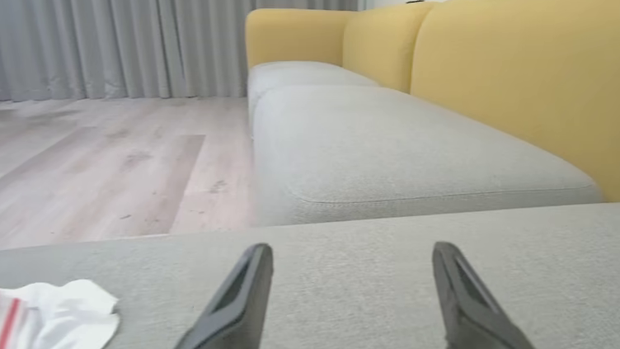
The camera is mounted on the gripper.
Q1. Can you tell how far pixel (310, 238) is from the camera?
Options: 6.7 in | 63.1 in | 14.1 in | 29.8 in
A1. 14.1 in

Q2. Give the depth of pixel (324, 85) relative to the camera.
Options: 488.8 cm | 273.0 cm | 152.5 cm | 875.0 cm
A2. 152.5 cm

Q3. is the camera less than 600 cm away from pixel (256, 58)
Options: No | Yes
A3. Yes

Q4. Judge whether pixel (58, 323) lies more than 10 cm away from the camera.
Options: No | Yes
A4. Yes

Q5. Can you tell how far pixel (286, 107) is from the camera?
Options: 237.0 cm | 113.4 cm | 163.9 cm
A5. 113.4 cm

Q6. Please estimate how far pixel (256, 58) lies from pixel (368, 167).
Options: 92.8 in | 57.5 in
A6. 92.8 in

